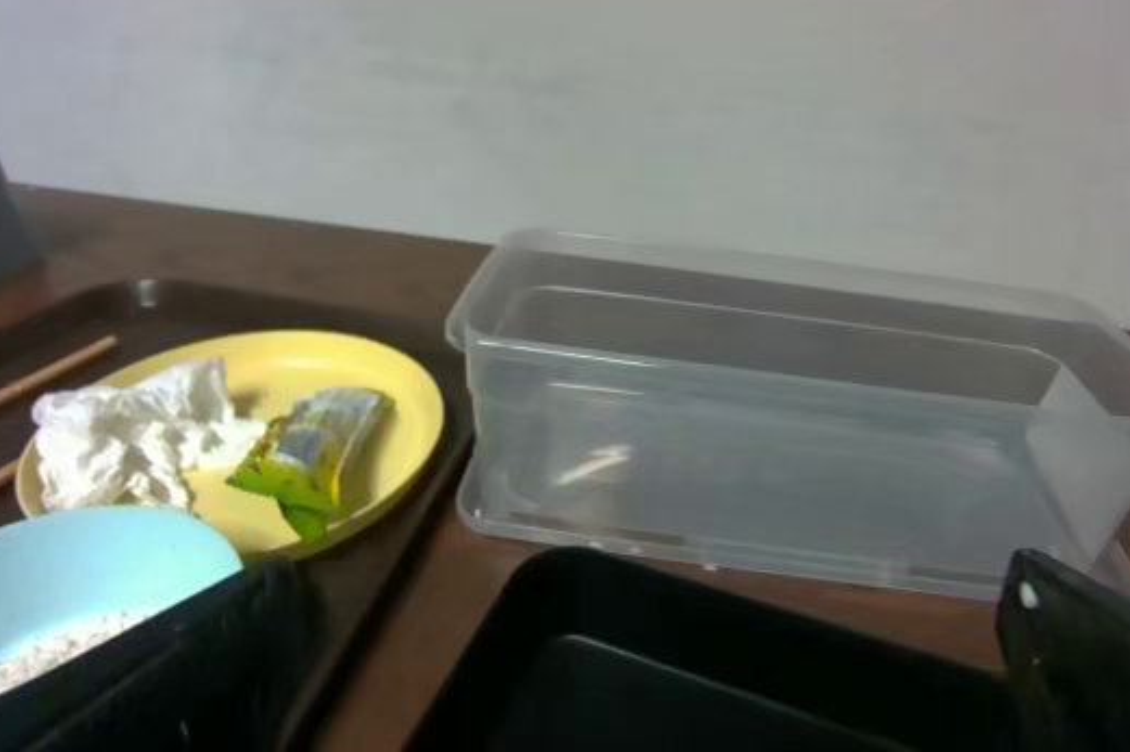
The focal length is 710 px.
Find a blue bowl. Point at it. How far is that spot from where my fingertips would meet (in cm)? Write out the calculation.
Where the fingertips would meet: pixel (636, 617), depth ≈ 9.5 cm
Blue bowl: pixel (68, 566), depth ≈ 25.2 cm
Ahead = object depth - fingertip depth = 25.2 - 9.5 = 15.7 cm
Right of the fingertips ≈ -20.6 cm
Down from the fingertips ≈ 4.1 cm
Straight-line distance = sqrt(ahead^2 + right^2 + down^2) = sqrt(15.7^2 + (-20.6)^2 + 4.1^2) = 26.2 cm
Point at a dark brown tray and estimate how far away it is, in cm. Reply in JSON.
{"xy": [159, 315], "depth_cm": 46.1}
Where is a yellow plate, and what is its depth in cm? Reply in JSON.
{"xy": [285, 365], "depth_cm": 41.4}
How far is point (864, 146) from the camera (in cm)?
53.8
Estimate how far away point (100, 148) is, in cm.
62.1
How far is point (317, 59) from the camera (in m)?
0.559
